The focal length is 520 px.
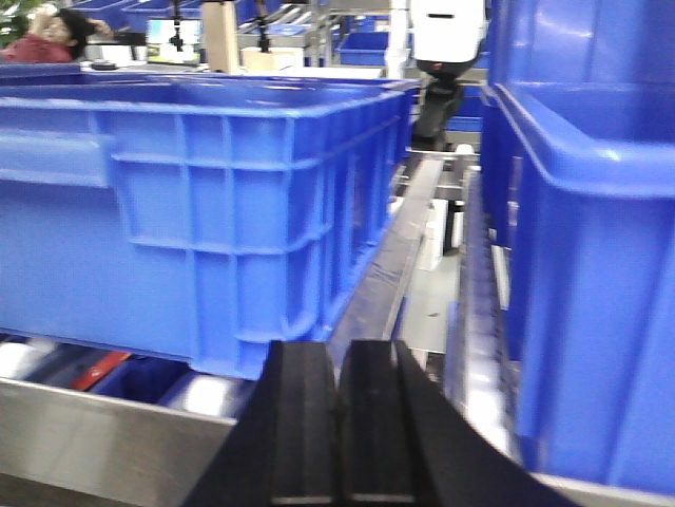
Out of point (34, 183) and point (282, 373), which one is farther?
point (34, 183)

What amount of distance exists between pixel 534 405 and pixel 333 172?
0.18 m

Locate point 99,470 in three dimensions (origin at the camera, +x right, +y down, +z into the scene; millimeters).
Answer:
(-127, 124, 278)

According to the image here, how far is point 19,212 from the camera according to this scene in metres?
0.32

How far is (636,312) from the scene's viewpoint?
20.8 centimetres

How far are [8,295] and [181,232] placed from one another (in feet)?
0.48

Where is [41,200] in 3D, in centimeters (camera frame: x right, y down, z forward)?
(-17.6, -2.2, 31.0)

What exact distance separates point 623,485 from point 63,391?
28.3cm

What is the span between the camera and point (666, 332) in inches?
8.06

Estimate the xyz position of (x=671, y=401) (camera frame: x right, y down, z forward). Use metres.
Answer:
(0.136, 0.068, 0.214)

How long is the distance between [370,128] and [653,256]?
0.30m

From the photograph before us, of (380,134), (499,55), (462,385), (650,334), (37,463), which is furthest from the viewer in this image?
(499,55)

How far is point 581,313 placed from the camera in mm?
212

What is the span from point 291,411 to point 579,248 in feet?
0.51

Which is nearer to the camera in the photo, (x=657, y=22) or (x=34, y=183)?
(x=34, y=183)

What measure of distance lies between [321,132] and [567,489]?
0.22 metres

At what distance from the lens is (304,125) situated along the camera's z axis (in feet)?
0.92

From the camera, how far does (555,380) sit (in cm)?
23.5

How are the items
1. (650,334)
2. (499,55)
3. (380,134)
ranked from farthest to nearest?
(499,55), (380,134), (650,334)

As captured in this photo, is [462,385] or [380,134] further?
[380,134]

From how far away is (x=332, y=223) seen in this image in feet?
1.15

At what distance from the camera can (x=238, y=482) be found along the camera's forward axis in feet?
0.23

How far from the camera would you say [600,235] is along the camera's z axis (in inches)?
7.81
